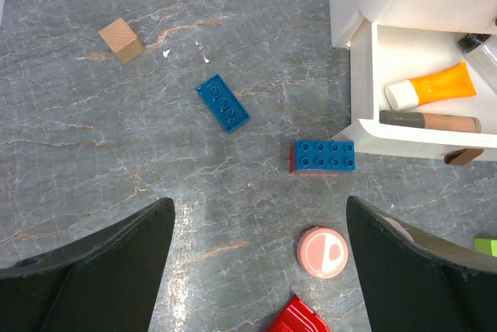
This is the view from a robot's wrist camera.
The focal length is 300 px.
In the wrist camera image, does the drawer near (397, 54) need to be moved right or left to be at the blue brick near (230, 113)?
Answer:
Left.
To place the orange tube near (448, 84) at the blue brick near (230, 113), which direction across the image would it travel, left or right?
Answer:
Left.
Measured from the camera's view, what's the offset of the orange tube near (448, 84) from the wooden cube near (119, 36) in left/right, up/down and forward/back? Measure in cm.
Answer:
Right by 38 centimeters, then down by 4 centimeters, then forward by 4 centimeters.
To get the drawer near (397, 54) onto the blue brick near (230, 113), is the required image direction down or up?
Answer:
Down.
